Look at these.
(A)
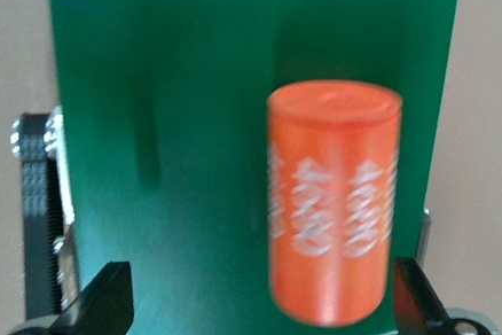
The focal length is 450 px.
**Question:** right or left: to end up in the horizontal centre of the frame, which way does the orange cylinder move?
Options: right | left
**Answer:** left

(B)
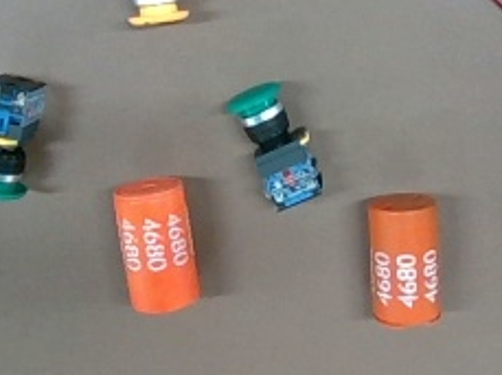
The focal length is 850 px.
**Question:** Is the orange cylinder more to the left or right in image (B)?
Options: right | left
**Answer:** left

